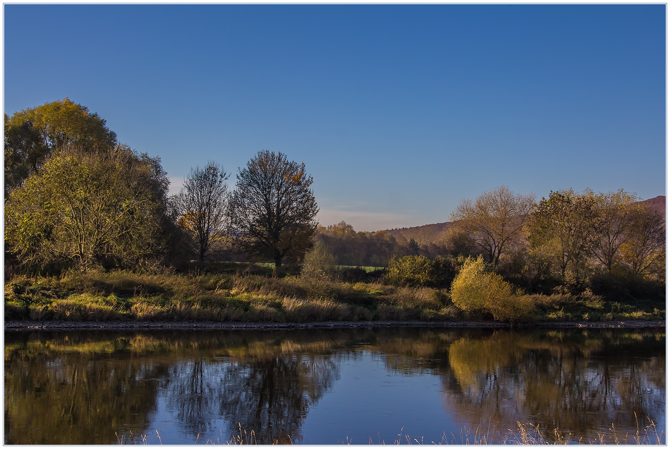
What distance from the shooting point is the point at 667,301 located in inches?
468

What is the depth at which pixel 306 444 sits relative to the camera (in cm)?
1023

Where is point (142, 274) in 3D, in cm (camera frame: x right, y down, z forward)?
(-1172, 302, 3014)

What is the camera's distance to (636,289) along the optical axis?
42.3 m

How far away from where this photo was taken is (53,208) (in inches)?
1126

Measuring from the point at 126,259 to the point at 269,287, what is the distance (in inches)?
345

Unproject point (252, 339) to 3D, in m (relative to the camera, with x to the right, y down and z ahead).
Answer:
(-3.87, 5.44, 23.38)

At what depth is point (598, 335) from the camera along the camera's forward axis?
30125 millimetres

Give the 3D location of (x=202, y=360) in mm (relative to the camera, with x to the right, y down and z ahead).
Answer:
(-4711, 4860, 17688)

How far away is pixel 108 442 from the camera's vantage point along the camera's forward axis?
31.9ft

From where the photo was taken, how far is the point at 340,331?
2805 cm

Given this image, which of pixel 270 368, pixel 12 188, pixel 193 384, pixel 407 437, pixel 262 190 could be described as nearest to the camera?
pixel 407 437

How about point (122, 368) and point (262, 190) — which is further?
point (262, 190)

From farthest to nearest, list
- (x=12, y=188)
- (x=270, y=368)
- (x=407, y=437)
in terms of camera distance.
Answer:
(x=12, y=188), (x=270, y=368), (x=407, y=437)

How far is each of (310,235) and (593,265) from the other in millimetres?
24695

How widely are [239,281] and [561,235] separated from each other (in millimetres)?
28641

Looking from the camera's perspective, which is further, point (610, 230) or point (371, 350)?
point (610, 230)

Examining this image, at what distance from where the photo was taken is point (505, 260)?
142 feet

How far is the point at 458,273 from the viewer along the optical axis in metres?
36.2

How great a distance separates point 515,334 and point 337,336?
11030mm

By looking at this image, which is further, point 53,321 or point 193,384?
point 53,321

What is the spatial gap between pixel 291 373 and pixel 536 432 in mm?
8090

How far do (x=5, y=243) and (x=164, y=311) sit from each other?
10.5 m
